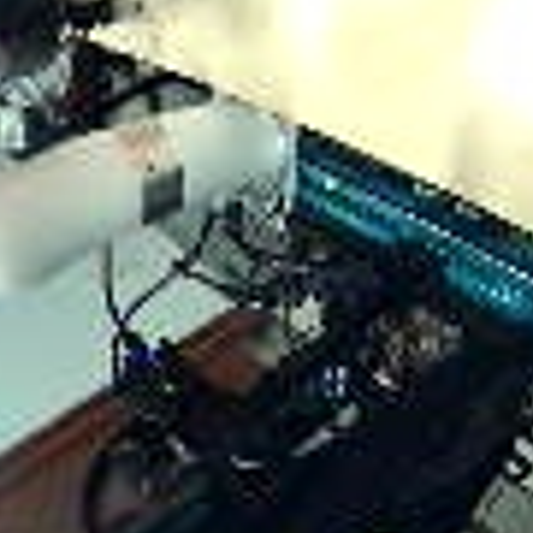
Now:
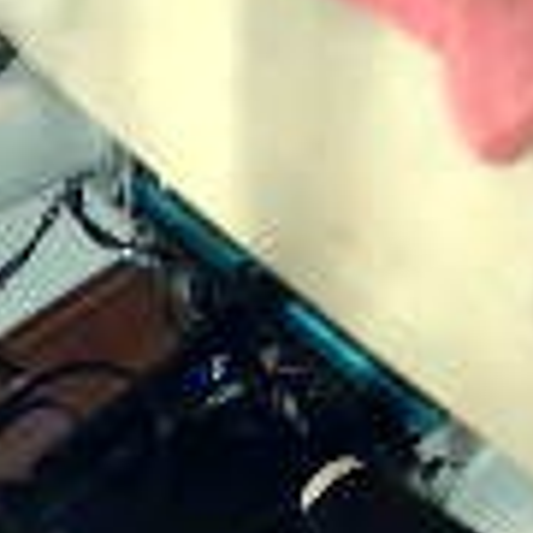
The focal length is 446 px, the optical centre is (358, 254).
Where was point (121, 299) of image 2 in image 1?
[208, 362]
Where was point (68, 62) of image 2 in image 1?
[268, 80]
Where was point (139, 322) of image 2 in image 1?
[226, 384]
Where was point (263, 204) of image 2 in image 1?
[463, 146]
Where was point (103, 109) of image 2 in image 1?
[306, 111]
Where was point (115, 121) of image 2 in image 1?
[318, 117]
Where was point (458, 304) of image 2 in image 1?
out of view
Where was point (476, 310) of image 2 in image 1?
out of view
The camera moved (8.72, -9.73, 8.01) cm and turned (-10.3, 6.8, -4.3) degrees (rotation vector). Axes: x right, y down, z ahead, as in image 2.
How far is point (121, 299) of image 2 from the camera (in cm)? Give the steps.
Match in image 1: (208, 362)
Lens distortion: too large to triangulate
Depth by eye ≈ 158.6 cm
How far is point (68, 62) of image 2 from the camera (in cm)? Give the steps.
Match in image 1: (268, 80)
Lens distortion: too large to triangulate
Depth by eye ≈ 25.4 cm
